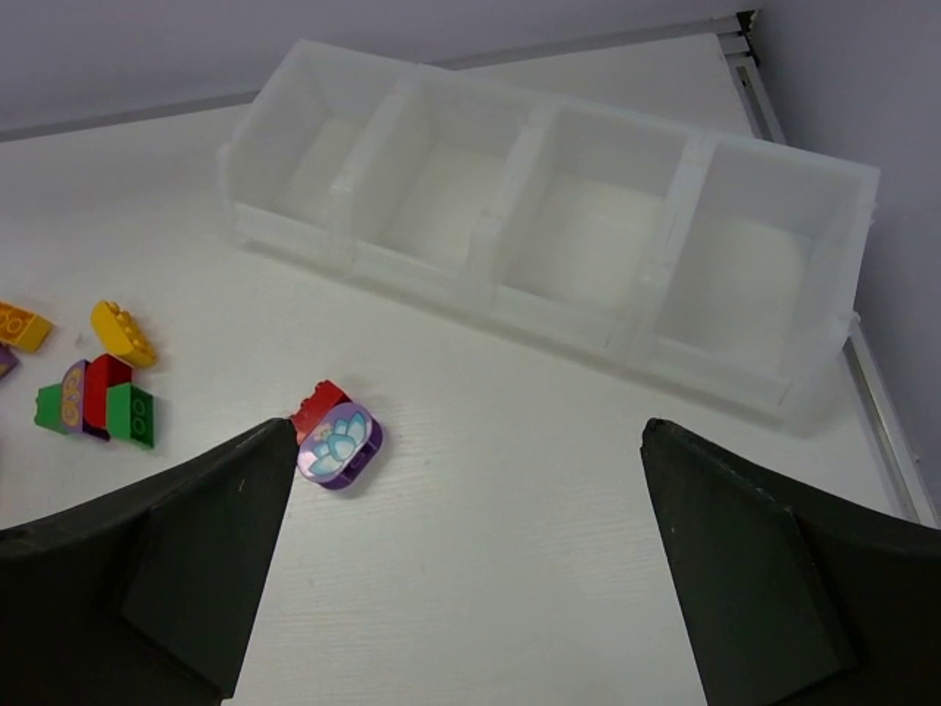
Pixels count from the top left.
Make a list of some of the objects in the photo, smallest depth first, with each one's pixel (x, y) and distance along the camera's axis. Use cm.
1. purple toy block: [337, 450], 40.7 cm
2. red toy block: [327, 394], 42.5 cm
3. green toy block: [128, 409], 44.0 cm
4. purple toy block: [72, 412], 44.4 cm
5. green toy block: [47, 400], 45.1 cm
6. red toy block: [106, 371], 45.5 cm
7. white plastic bin: [724, 266], 46.3 cm
8. yellow toy block: [118, 331], 46.7 cm

